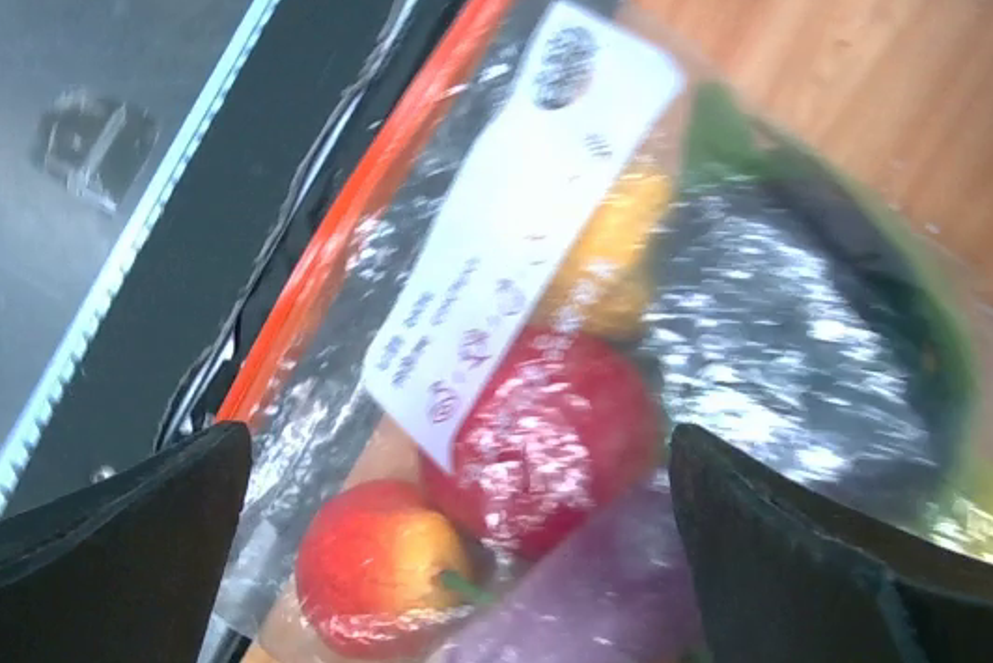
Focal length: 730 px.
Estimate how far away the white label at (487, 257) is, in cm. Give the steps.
Physical size: about 13.6 cm
Edges: (392, 415), (625, 30)
Size in the image = sqrt((625 - 392)^2 + (415 - 30)^2) = 450 px
Distance from the camera = focal length * physical size / size in the image = 730 * 13.6 / 450 = 22.1 cm
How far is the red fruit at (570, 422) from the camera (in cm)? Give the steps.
Physical size: about 6.4 cm
Edges: (477, 537), (623, 357)
Size in the image = sqrt((623 - 477)^2 + (537 - 357)^2) = 232 px
Distance from the camera = focal length * physical size / size in the image = 730 * 6.4 / 232 = 20.1 cm
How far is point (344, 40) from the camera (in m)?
0.300
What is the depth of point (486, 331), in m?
0.212
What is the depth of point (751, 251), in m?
0.191
